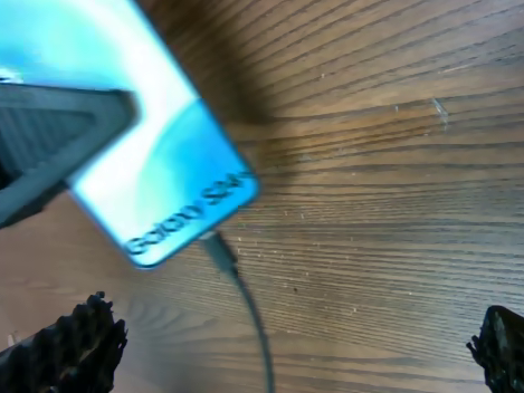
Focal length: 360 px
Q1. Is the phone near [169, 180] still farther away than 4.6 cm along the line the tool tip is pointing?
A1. Yes.

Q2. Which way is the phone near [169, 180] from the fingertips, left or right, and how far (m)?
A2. Left by 0.066 m.

